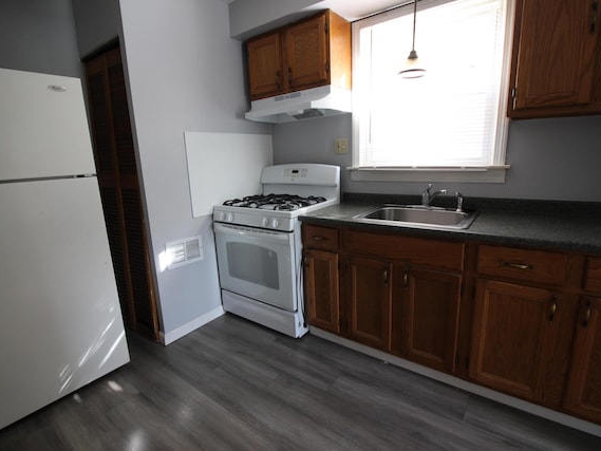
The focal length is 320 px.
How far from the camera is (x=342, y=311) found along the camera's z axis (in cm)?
214

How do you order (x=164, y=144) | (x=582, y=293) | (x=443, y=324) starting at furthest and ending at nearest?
(x=164, y=144), (x=443, y=324), (x=582, y=293)

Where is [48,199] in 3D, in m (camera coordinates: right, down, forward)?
(-1.30, -0.14, 1.63)

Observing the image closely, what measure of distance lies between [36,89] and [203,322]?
1.85m

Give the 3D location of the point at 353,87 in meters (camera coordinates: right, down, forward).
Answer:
(0.40, -1.05, 2.46)

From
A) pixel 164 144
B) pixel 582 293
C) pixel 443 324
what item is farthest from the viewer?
pixel 164 144

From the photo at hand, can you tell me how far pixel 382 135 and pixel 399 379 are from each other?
1.67 meters

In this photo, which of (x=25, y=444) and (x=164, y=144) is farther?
(x=164, y=144)

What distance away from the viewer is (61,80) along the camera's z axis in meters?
1.61

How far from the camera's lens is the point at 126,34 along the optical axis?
1.93 metres

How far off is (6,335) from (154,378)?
0.80 meters

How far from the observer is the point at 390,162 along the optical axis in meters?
2.46

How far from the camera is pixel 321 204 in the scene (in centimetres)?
241

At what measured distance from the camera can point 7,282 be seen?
5.03 feet

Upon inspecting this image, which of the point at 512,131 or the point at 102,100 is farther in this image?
the point at 102,100

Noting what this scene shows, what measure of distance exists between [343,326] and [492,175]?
1.33 metres

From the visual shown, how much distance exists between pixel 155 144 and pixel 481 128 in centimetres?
210

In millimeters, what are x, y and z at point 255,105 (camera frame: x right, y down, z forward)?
(-375, -991, 2652)

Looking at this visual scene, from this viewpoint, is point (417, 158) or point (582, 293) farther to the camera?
point (417, 158)

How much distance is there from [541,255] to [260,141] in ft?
7.34

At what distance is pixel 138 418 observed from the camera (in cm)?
167

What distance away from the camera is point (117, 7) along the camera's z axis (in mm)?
1912

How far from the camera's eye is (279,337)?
2381 millimetres
